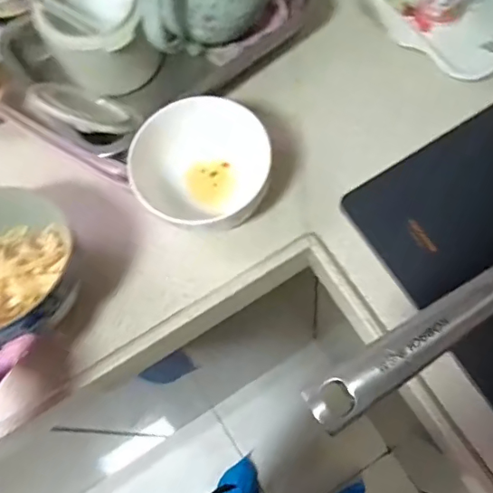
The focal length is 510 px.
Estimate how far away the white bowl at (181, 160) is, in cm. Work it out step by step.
Endpoints: (126, 162), (272, 162)
Actual size ≈ 14.5 cm
Apparent size = 272 - 126 = 146 px
Depth = focal length · actual size / apparent size = 510 · 14.5 / 146 = 50.7 cm
